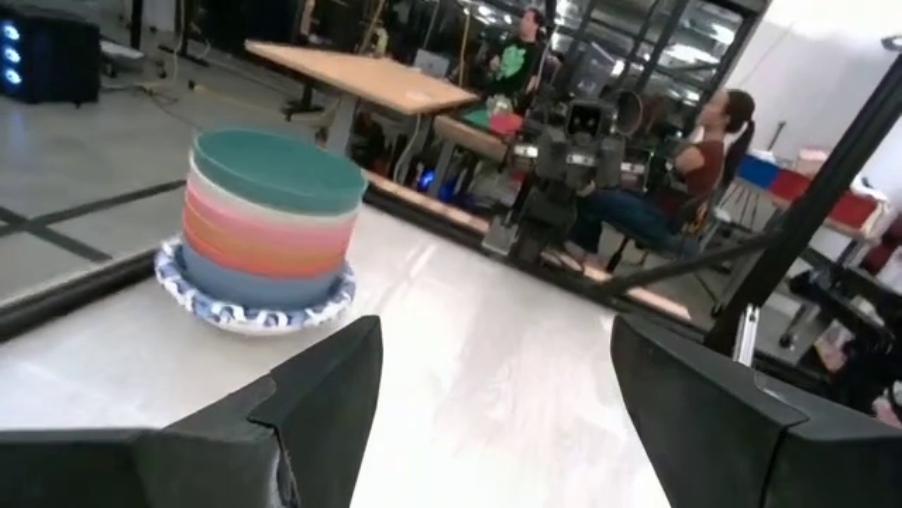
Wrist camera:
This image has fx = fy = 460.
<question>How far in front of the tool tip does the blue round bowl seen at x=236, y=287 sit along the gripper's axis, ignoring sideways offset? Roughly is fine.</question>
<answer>The blue round bowl seen at x=236, y=287 is 11 in ahead.</answer>
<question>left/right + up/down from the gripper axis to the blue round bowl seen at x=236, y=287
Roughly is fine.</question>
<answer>Aligning the claw with the blue round bowl seen at x=236, y=287 in the gripper's own frame takes 8 in left and 4 in down.</answer>
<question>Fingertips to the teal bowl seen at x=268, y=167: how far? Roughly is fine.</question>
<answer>Distance is 17 in.</answer>
